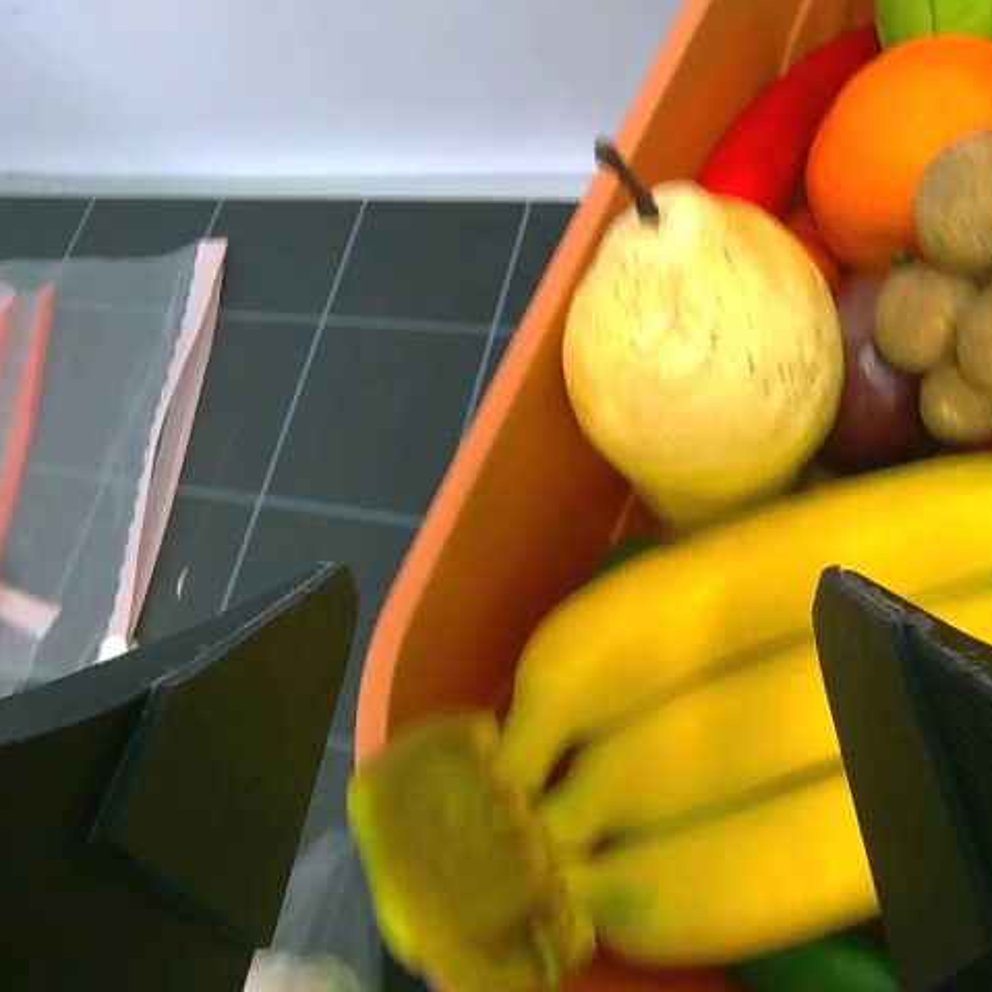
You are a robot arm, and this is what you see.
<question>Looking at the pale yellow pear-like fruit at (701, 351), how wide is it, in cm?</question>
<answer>7.1</answer>
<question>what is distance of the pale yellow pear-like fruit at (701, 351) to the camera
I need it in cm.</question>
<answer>18.2</answer>
